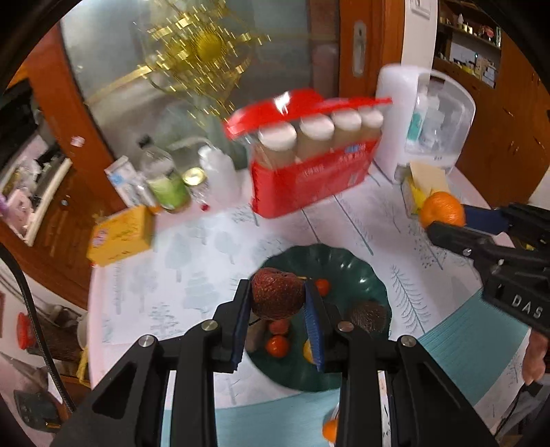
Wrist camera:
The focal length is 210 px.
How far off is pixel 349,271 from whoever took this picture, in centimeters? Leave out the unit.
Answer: 34.1
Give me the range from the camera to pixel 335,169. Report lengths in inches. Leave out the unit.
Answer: 14.6
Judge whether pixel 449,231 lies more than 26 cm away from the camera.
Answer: no
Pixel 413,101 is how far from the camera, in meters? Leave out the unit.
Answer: 0.278
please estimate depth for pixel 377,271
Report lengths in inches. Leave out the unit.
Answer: 13.8
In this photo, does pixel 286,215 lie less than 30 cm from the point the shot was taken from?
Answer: no
